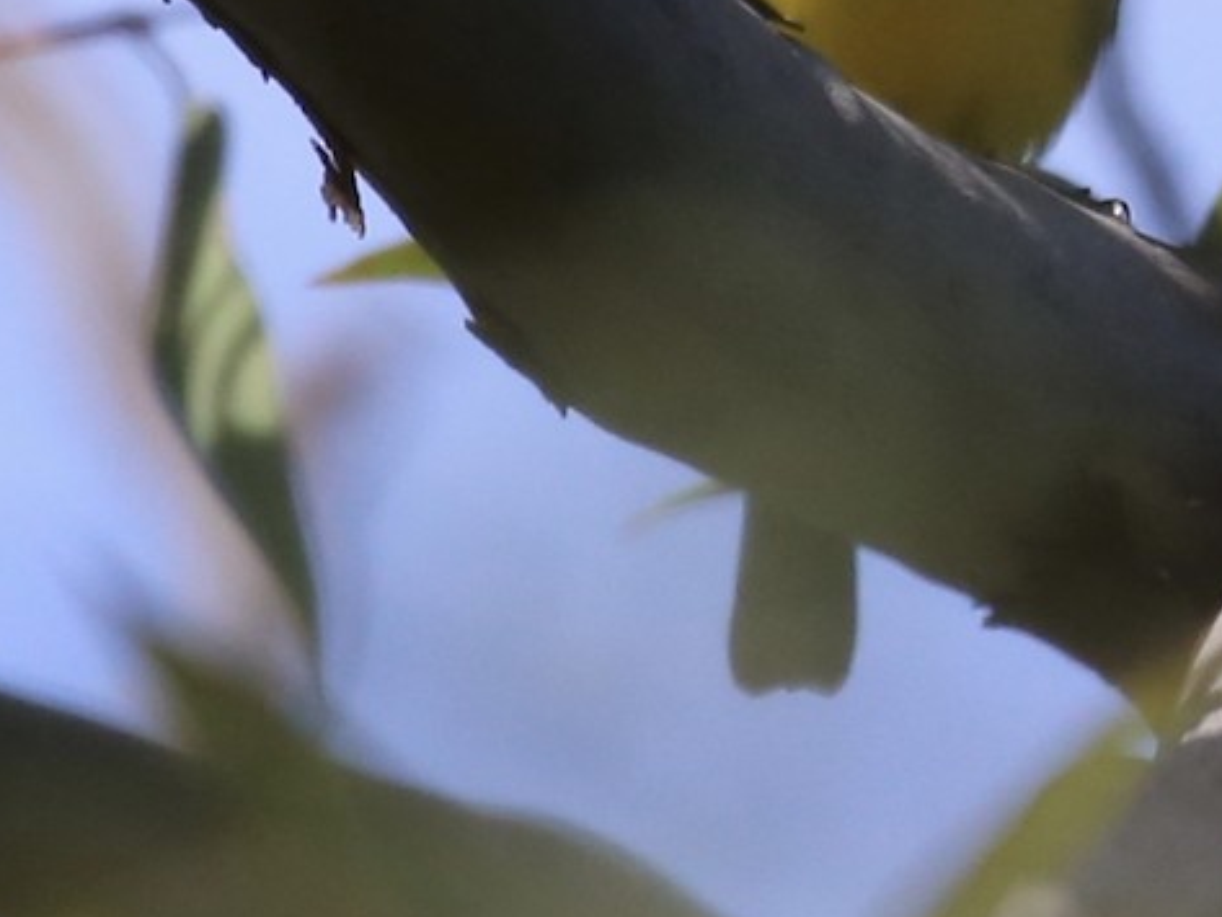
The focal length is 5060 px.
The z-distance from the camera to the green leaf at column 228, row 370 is 0.566m.
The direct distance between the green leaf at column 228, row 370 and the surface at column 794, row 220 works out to 0.131m.
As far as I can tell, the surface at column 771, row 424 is 0.457m from the camera.
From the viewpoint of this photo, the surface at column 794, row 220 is 0.455m away.
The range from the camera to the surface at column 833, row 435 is 0.464m.
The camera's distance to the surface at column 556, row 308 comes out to 0.453m.
